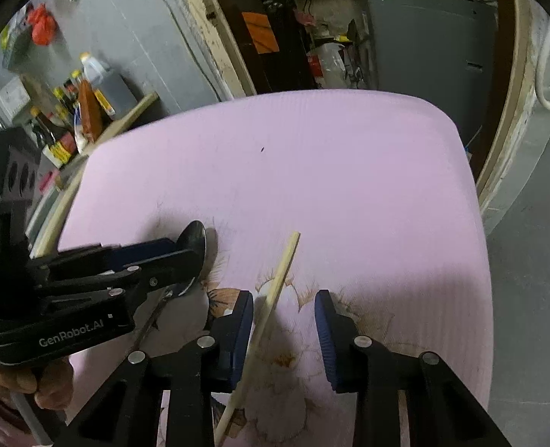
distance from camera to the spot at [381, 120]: 6.5 in
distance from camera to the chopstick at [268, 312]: 4.9 in
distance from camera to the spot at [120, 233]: 8.2 in
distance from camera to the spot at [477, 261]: 3.6 in
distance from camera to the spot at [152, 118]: 23.6 in
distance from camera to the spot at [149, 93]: 20.8 in
